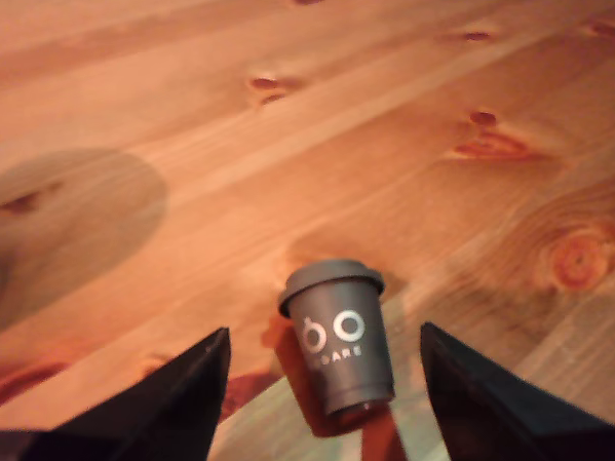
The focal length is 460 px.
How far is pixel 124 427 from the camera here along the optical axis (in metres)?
0.078

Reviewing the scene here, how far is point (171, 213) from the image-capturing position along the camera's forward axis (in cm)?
20.4

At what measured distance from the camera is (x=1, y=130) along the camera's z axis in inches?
9.37

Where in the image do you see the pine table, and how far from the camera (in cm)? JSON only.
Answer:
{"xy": [281, 142], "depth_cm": 24.2}

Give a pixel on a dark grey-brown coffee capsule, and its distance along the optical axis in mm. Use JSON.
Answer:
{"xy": [338, 341], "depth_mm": 135}

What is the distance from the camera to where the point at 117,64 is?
0.288m

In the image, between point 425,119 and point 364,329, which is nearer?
point 364,329

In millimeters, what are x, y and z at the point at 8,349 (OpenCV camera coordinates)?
(-101, 40, 157)

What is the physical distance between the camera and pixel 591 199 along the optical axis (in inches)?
8.77

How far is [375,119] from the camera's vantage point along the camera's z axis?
261 mm

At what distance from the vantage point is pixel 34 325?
0.163 m

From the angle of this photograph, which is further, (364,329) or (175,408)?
(364,329)

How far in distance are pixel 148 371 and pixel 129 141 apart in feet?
0.426

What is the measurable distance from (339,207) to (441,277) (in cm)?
5.5

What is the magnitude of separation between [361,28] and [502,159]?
0.159 meters

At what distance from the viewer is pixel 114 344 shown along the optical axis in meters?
0.160

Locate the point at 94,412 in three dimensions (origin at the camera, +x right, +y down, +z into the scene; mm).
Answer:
(-39, 33, 84)

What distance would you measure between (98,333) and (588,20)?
411 millimetres

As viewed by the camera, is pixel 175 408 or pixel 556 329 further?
pixel 556 329
